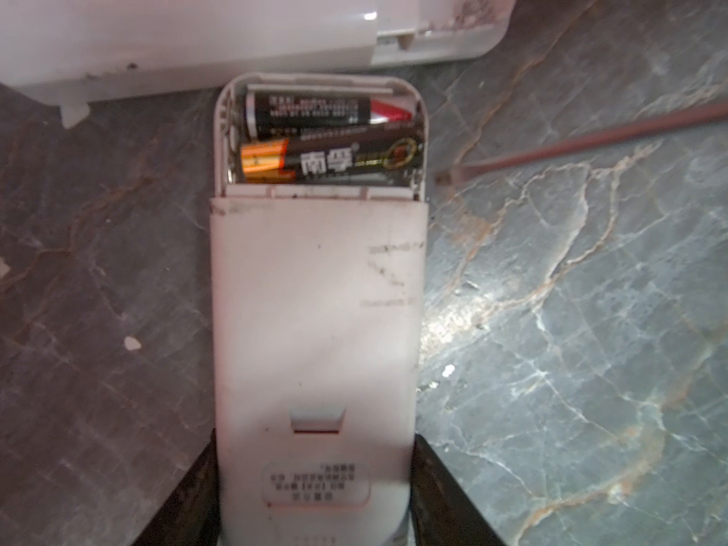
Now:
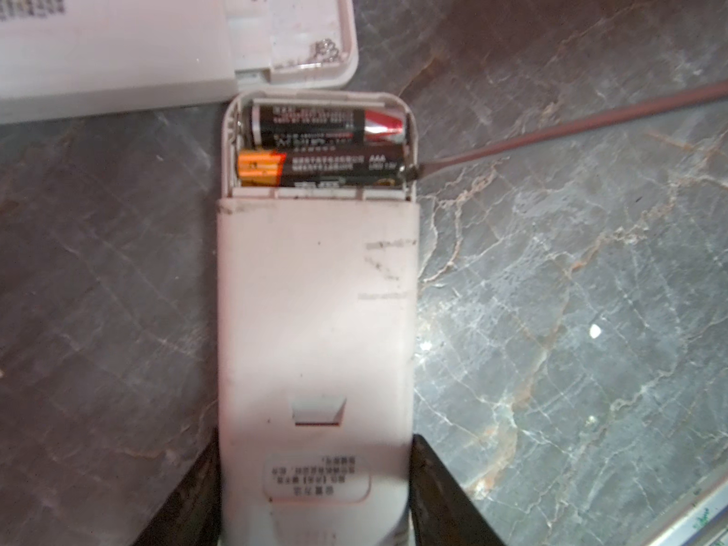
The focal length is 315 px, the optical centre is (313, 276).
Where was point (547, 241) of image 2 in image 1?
out of view
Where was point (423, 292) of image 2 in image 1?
[564, 276]
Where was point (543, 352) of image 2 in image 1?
[708, 348]
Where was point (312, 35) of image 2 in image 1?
out of view
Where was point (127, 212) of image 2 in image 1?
hidden
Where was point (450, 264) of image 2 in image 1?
[600, 243]
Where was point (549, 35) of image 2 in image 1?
out of view
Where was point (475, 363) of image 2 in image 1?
[621, 356]
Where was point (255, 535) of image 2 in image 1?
moved
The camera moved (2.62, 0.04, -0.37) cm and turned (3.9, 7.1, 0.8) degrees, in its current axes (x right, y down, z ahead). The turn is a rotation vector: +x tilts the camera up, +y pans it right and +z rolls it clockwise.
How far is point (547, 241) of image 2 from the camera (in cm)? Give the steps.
In image 1: out of view, so can't triangulate
Estimated depth ≈ 11.1 cm
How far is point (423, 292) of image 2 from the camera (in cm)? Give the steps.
In image 1: (564, 276)
Lens distortion: small
Without the rotation = (564, 276) rotated by (-3.9, -7.1, -0.8) degrees = (506, 294)
Disparity in x = 506 - 423 = 83 px
Pixels from centre = 506 - 313 = 193 px
Depth = (focal length × move right - pixels from centre × move ahead) / disparity = (315 × 2.62 - 193 × (-0.37)) / 83 = (825.3 - (-71.41)) / 83 = 896.71 / 83 = 10.8 cm
